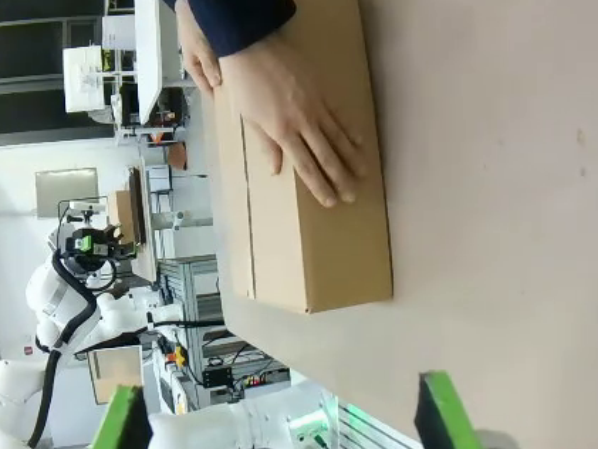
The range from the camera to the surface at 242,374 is 248 centimeters.
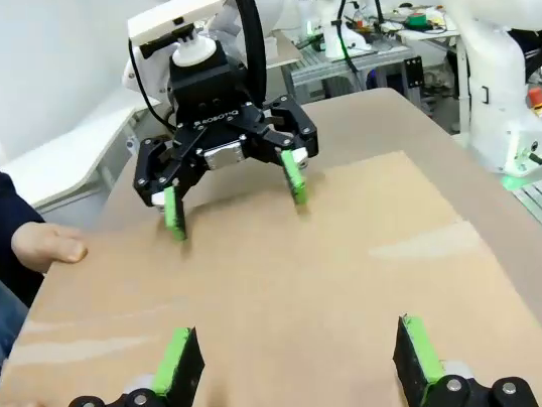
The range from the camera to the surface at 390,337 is 17 centimeters.
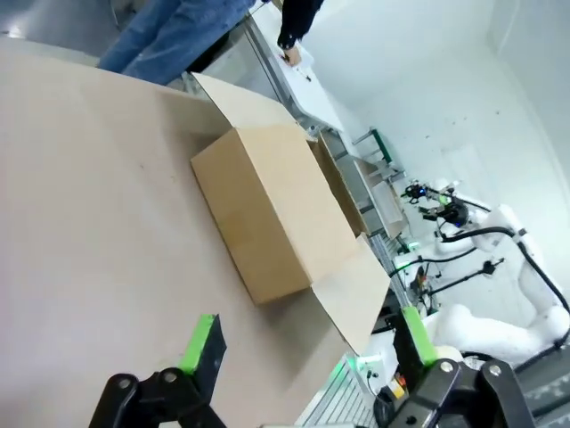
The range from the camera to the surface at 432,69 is 290 centimeters.
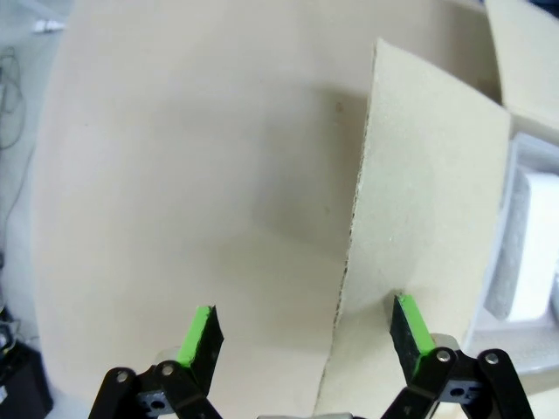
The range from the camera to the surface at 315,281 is 29 centimeters.
